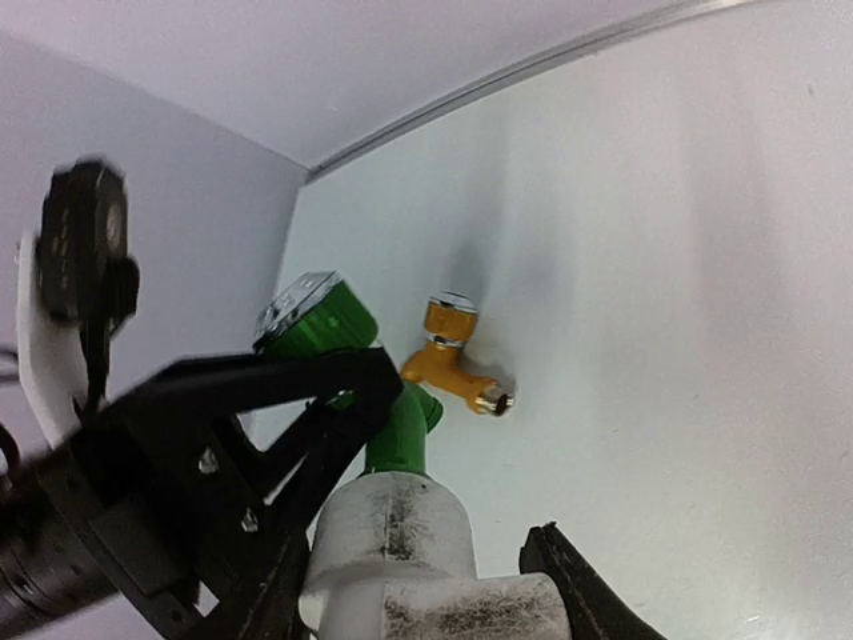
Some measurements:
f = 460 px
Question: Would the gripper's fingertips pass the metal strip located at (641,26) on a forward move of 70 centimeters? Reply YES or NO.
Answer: YES

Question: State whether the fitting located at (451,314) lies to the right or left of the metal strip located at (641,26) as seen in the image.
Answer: left

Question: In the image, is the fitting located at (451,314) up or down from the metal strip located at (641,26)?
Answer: down

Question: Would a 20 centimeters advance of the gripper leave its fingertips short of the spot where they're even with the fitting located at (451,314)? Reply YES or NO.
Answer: YES

